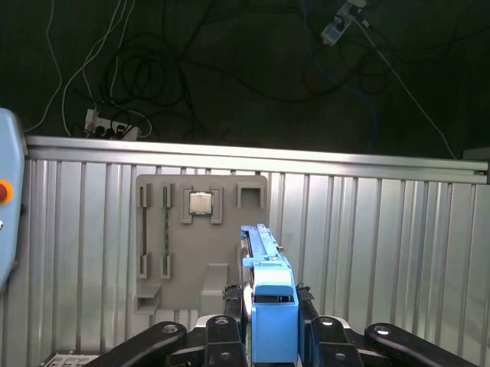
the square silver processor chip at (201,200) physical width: 33 mm
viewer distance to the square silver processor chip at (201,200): 465 mm
